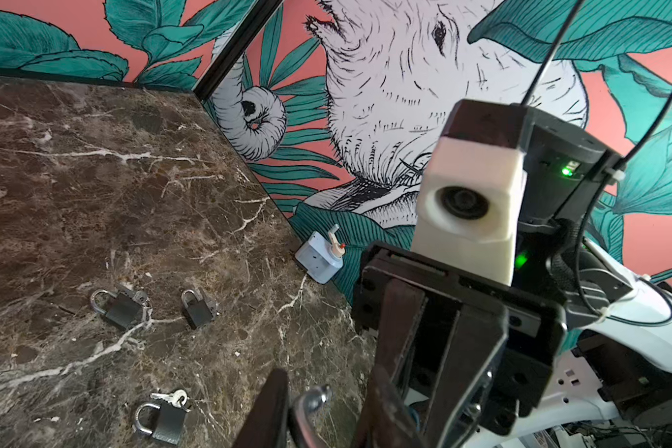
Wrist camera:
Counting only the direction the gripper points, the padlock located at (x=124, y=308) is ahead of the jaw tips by 23 cm.
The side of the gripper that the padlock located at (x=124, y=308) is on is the left.
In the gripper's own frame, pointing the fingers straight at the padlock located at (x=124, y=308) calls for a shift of 22 cm to the left and 19 cm down.
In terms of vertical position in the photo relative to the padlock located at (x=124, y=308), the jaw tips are further down.
